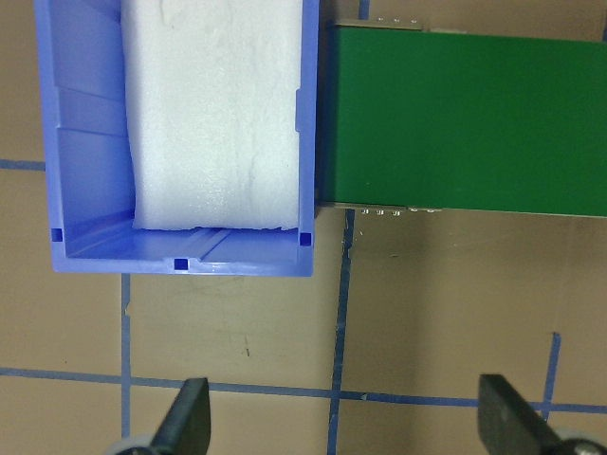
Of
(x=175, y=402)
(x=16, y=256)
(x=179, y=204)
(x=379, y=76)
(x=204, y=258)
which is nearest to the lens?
(x=175, y=402)

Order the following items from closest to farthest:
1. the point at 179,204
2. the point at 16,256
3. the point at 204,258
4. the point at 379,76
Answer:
the point at 204,258, the point at 379,76, the point at 179,204, the point at 16,256

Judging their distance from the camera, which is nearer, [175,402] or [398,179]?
[175,402]

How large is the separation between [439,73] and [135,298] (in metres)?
0.382

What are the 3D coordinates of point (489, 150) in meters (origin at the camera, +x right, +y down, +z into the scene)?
(0.161, -0.068, 0.389)

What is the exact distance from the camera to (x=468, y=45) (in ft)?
1.245

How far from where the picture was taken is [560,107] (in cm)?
37.6

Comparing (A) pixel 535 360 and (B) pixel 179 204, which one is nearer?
(B) pixel 179 204

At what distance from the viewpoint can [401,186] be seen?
39.9 centimetres

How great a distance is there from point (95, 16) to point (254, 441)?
461 mm

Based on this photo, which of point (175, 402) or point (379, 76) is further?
point (379, 76)

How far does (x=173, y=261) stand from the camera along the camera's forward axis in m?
0.334

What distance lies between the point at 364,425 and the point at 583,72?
416 mm

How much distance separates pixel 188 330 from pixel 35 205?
0.686 ft

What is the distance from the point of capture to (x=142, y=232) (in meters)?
0.418

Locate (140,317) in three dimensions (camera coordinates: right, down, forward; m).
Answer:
(-0.183, 0.099, 0.482)

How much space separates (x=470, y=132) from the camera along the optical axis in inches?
15.31

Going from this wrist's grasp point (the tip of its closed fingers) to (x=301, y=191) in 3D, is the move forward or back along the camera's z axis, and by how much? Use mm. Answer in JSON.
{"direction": "forward", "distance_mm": 174}

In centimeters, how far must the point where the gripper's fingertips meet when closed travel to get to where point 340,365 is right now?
34.2

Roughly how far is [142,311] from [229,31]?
30.3 centimetres

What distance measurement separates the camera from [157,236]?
1.330 ft

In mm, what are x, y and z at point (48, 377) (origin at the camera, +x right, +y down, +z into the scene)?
(-294, 172, 497)

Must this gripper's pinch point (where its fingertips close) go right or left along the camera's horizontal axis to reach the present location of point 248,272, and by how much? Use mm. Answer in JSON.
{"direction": "left", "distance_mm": 56}

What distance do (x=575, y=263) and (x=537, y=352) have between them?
10.5cm

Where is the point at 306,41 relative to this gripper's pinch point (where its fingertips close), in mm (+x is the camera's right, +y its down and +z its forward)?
(-12, -194, 159)

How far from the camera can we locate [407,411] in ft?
1.630

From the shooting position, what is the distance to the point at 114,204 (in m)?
0.402
